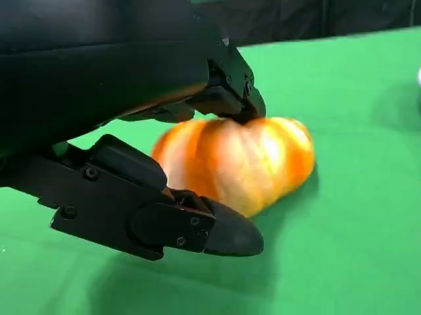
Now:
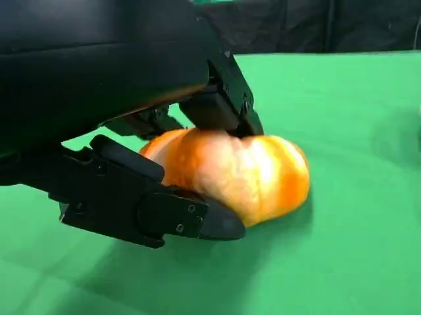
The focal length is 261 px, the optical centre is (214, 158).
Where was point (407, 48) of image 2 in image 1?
[404, 26]
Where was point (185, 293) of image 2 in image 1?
[208, 258]
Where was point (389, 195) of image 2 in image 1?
[392, 159]
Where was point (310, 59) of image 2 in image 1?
[307, 45]
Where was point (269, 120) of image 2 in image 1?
[272, 104]
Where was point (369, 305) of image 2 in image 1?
[378, 253]
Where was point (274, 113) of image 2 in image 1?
[276, 97]
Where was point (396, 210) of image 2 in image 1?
[399, 172]
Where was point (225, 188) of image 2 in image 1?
moved
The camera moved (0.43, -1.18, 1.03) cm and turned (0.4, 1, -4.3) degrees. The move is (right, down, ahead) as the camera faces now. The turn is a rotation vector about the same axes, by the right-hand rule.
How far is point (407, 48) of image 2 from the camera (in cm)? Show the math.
In image 1: (404, 26)
Lens distortion: small
With the camera's turn undone = (404, 26) rotated by (-0.4, -1, 4.3) degrees = (406, 44)
Parallax in y = 44 - 48 = -4 px, too small to triangulate
Depth ≈ 76.5 cm
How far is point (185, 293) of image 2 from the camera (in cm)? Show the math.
In image 1: (208, 258)
Lens distortion: small
With the camera's turn undone = (208, 258) rotated by (-0.4, -1, 4.3) degrees = (196, 259)
Parallax in y = 259 - 293 = -34 px
Pixels from centre = 259 - 158 = 101 px
Depth = (focal length · move down - pixels from centre · move ahead) / parallax = (261 · (-1.18) - 101 · 1.03) / (-34) = (-307.98 - 104.03) / (-34) = -412.01 / (-34) = 12.1 cm
